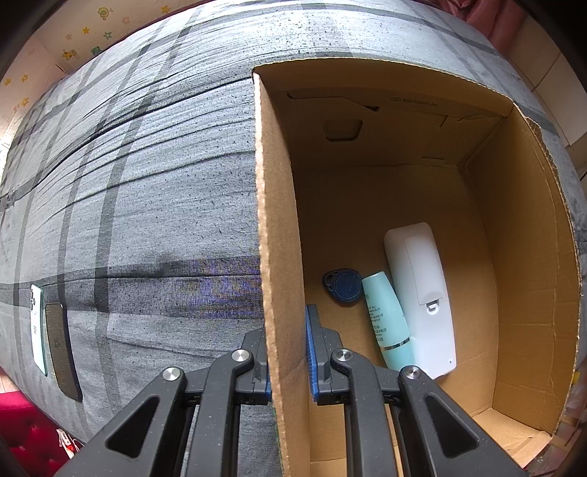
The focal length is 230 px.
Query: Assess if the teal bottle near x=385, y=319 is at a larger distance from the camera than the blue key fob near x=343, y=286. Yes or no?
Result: no
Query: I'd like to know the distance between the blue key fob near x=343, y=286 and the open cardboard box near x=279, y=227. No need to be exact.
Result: 4 in
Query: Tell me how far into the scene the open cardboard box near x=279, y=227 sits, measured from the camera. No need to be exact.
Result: 4 in
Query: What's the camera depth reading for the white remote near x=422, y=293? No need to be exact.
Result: 6 in
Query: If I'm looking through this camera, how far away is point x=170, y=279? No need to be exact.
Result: 8 in
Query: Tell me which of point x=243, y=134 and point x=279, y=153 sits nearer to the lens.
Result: point x=279, y=153
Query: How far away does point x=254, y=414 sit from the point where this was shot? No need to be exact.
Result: 6 in
